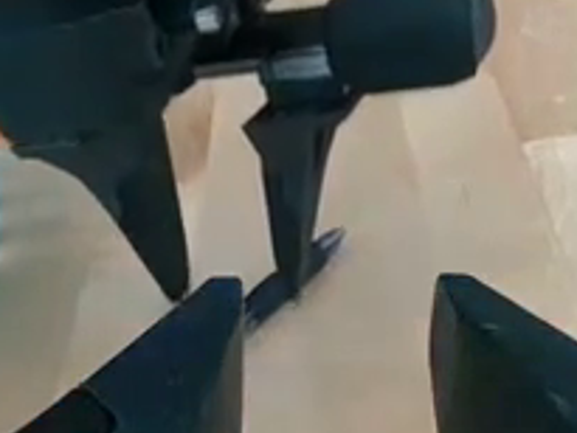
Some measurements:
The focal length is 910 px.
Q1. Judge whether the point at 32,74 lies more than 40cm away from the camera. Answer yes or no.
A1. No

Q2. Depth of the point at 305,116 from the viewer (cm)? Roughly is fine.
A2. 28

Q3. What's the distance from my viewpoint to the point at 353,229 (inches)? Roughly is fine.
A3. 15

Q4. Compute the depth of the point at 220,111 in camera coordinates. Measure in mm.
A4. 461

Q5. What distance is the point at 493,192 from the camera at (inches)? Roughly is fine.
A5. 15

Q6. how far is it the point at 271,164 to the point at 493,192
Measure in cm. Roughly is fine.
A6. 13

